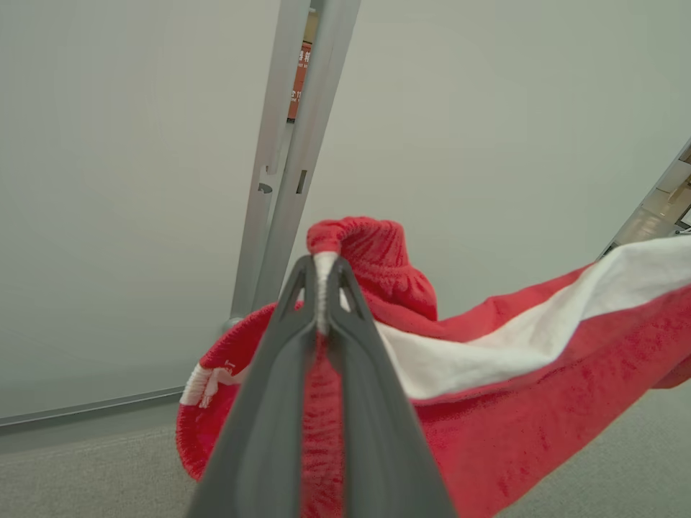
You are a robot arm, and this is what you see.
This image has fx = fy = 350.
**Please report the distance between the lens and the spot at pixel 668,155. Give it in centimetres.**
The camera is 84.5 centimetres from the spot at pixel 668,155.

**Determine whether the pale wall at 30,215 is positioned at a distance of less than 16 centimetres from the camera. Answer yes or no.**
No

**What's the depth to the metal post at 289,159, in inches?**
It's roughly 16.8 inches from the lens.

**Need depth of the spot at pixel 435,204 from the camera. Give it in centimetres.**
Roughly 58.1 centimetres.

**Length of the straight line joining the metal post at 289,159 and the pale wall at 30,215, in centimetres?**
About 28.9 centimetres, straight-line.

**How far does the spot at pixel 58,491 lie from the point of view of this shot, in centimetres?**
Depth: 22.0 centimetres.

